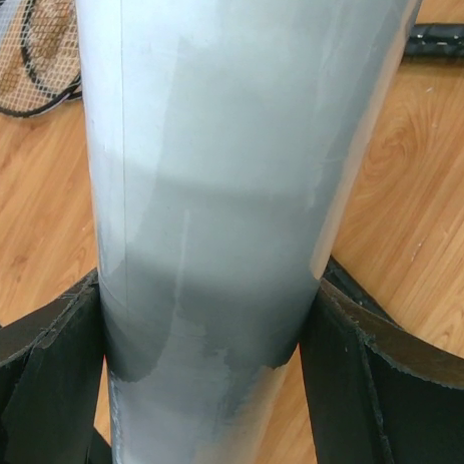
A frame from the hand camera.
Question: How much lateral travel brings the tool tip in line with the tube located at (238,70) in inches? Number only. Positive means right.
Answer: 0.2

